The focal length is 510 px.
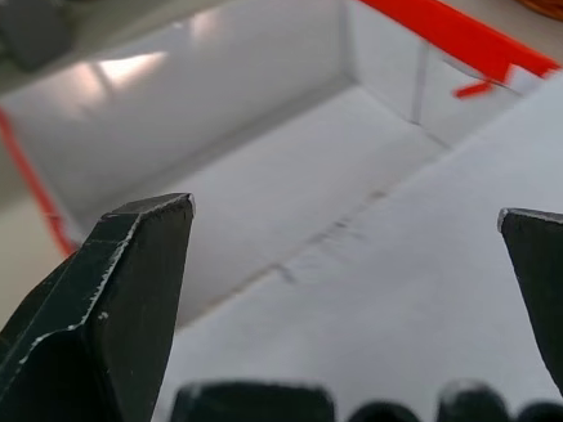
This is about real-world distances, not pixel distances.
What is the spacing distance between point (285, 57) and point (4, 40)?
19.1cm

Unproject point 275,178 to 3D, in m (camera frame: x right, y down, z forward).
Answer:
(-0.003, -0.018, 0.283)

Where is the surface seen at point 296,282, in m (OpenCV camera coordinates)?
(0.005, 0.020, 0.145)

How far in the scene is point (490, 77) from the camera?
0.233m

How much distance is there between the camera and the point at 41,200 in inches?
7.46

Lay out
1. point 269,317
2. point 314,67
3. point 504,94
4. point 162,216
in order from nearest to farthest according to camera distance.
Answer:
1. point 162,216
2. point 269,317
3. point 504,94
4. point 314,67

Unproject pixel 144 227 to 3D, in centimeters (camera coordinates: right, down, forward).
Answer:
(-2.0, 0.2, 7.6)

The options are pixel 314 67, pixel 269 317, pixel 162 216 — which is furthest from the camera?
pixel 314 67

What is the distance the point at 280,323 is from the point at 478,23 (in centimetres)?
17.0

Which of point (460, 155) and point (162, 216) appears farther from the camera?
point (460, 155)

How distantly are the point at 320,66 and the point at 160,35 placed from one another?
0.353 ft

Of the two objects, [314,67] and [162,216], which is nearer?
[162,216]

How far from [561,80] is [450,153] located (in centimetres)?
5.9

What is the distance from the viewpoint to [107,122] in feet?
0.843

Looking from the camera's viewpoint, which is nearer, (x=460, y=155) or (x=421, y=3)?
(x=460, y=155)

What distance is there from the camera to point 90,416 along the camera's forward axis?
6.4 centimetres

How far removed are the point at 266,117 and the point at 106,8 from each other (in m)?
0.191

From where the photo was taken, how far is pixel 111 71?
24.1cm

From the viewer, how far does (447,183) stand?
0.162 m

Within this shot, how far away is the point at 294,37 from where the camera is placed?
0.944 feet

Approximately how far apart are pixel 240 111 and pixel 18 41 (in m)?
0.165

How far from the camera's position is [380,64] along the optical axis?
29.4 cm

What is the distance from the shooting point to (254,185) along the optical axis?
28.1 cm
